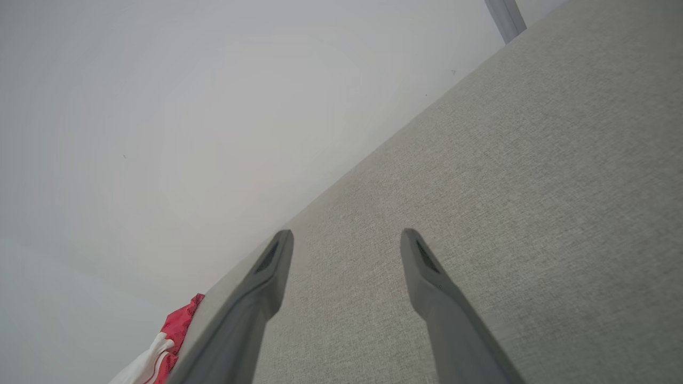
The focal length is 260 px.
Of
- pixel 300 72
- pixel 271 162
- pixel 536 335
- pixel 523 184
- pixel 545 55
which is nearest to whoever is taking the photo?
pixel 536 335

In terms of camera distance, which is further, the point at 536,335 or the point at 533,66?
the point at 533,66

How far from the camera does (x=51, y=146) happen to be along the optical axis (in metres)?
0.59

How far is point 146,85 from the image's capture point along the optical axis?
531mm

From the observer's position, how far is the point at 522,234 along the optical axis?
177 millimetres

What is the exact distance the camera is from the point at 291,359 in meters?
0.27

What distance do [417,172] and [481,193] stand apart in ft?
0.29

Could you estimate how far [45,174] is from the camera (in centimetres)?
63.6

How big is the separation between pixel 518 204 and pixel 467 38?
1.477ft

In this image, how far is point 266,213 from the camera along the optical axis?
717 millimetres

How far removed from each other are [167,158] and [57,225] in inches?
17.80

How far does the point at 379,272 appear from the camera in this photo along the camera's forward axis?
245mm

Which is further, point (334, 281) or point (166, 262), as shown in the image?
point (166, 262)

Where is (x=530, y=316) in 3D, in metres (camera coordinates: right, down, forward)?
(0.111, 0.073, 0.151)

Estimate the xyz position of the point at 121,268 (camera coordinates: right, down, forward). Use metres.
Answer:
(-0.696, 0.247, 0.822)

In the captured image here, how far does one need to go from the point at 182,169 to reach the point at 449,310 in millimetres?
707

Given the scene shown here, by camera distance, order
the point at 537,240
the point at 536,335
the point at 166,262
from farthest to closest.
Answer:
the point at 166,262 > the point at 537,240 > the point at 536,335

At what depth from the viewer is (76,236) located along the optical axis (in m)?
0.75

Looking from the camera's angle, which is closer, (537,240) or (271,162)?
(537,240)

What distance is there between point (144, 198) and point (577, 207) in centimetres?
84.0

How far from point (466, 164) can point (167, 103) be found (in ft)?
1.95

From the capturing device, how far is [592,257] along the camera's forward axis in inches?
5.65

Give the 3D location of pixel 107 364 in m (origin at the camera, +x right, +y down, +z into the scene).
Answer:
(-0.747, 0.558, 0.808)
